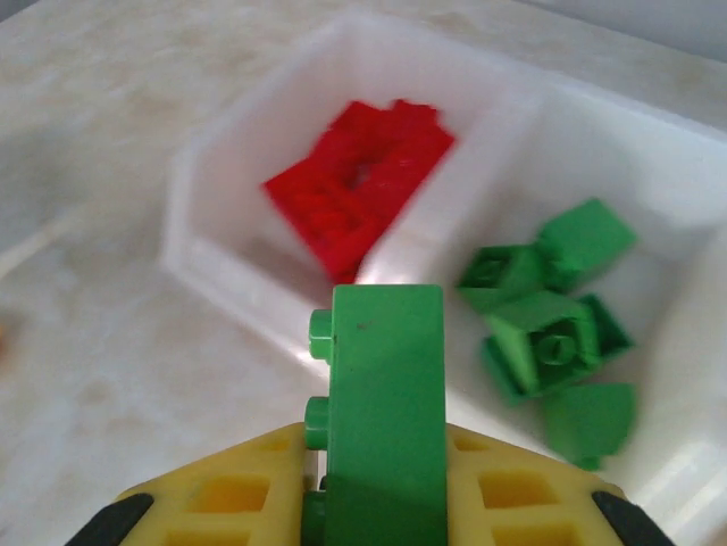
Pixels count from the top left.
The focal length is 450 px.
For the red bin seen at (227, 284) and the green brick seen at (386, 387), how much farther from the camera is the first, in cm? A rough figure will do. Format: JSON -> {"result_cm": 14}
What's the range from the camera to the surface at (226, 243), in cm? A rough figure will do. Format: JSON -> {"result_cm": 26}
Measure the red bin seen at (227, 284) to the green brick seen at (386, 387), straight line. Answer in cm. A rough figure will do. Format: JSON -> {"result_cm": 16}
